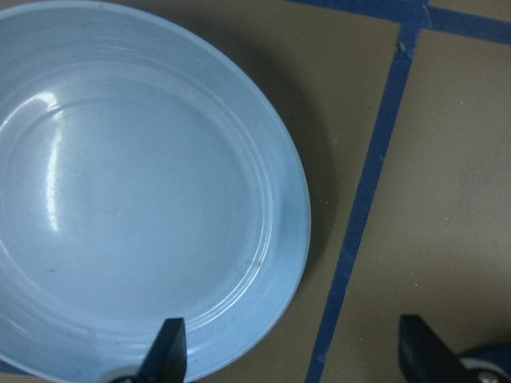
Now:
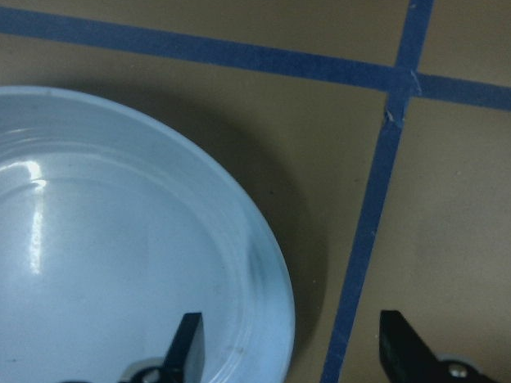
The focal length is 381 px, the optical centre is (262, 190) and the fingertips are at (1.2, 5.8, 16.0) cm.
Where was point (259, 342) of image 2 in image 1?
[275, 255]
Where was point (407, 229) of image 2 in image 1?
[412, 155]
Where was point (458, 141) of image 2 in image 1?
[462, 72]
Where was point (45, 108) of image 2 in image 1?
[95, 24]
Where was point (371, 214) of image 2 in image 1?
[380, 140]
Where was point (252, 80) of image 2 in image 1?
[279, 9]
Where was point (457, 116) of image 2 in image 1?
[462, 48]
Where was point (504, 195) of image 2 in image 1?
[501, 125]
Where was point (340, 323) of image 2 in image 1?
[348, 244]
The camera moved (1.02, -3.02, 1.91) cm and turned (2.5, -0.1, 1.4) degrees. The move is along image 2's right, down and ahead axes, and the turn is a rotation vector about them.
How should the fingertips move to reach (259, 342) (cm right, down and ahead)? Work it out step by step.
Match in image 1: (275, 255)
Lens distortion: small
Without the rotation = (275, 255) rotated by (-2.5, 0.1, -1.4) degrees = (278, 272)
Shift in y = 272 - 342 = -70 px
Pixels from centre = 272 - 190 = 82 px
Depth = (focal length * move down - pixels from centre * move ahead) / shift = (381 * (-3.02) - 82 * 1.91) / (-70) = (-1150.62 - 156.62) / (-70) = -1307.24 / (-70) = 18.7 cm
Right of the camera = (x - centre x) * depth / focal length = (259 - 262) * 18.7 / 381 = -0.1 cm
Down from the camera = (y - centre y) * depth / focal length = (342 - 190) * 18.7 / 381 = 7.5 cm
From the fingertips = (right, down, depth) - fingertips = (-0.1, 7.5, 18.7) - (1.2, 5.8, 16.0) = (-1.3, 1.7, 2.7) cm
Would closing now pinch that exact spot? no
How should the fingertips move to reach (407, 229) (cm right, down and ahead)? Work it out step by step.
Match in image 1: (412, 155)
Lens distortion: small
Without the rotation = (412, 155) rotated by (-2.5, 0.1, -1.4) degrees = (412, 168)
Shift in y = 168 - 229 = -61 px
Pixels from centre = 168 - 190 = -22 px
Depth = (focal length * move down - pixels from centre * move ahead) / shift = (381 * (-3.02) - (-22) * 1.91) / (-61) = (-1150.62 - (-42.02)) / (-61) = -1108.6 / (-61) = 18.2 cm
Right of the camera = (x - centre x) * depth / focal length = (407 - 262) * 18.2 / 381 = 6.9 cm
Down from the camera = (y - centre y) * depth / focal length = (229 - 190) * 18.2 / 381 = 1.9 cm
From the fingertips = (right, down, depth) - fingertips = (6.9, 1.9, 18.2) - (1.2, 5.8, 16.0) = (5.7, -3.9, 2.2) cm
Would closing now pinch that exact spot? no
